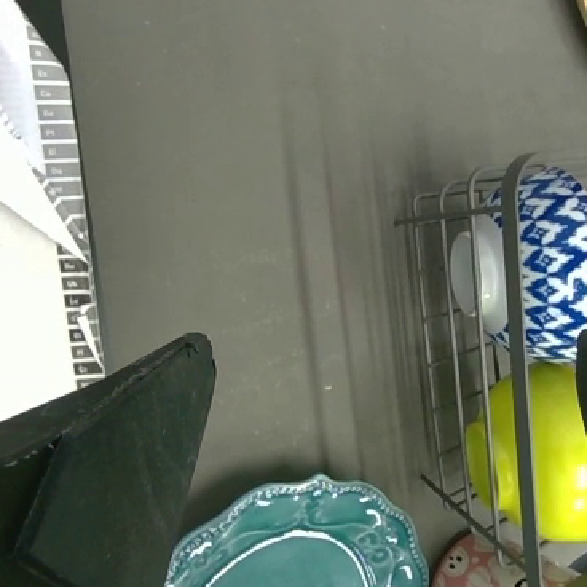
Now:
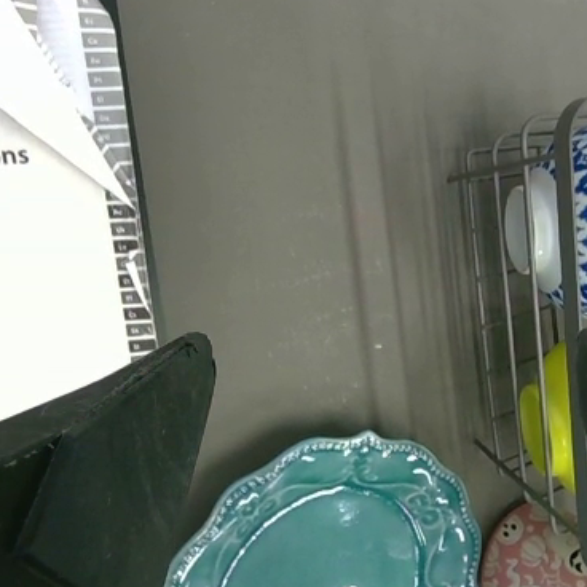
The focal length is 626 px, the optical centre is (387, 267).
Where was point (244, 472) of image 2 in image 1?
[197, 524]
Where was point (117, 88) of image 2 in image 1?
[70, 141]
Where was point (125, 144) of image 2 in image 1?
[78, 197]
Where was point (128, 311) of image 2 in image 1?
[78, 366]
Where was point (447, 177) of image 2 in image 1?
[394, 220]
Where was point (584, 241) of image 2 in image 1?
[528, 288]
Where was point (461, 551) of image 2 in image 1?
[410, 586]
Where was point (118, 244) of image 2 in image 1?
[70, 298]
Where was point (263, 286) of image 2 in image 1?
[215, 333]
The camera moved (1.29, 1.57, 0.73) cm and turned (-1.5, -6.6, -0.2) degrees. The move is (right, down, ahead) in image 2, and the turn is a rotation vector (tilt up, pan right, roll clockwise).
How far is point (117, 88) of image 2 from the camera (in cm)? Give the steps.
Same point in image 1: (70, 141)
Lens distortion: small
Corrected for the turn = (70, 141) rotated by (1.5, 6.6, 0.2) degrees = (155, 130)
Disparity in y = 130 - 88 = 42 px
Pixels from centre = 130 - 267 = -137 px
Depth = (focal length · move down - pixels from centre · move ahead) / disparity = (626 · 1.57 - (-137) · 0.73) / 42 = (982.82 - (-100.01)) / 42 = 1082.83 / 42 = 25.8 cm
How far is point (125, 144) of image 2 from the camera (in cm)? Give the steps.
Same point in image 1: (78, 197)
Lens distortion: small
Corrected for the turn = (78, 197) rotated by (1.5, 6.6, 0.2) degrees = (163, 183)
Disparity in y = 183 - 144 = 39 px
Pixels from centre = 183 - 267 = -84 px
Depth = (focal length · move down - pixels from centre · move ahead) / disparity = (626 · 1.57 - (-84) · 0.73) / 39 = (982.82 - (-61.32)) / 39 = 1044.14 / 39 = 26.8 cm
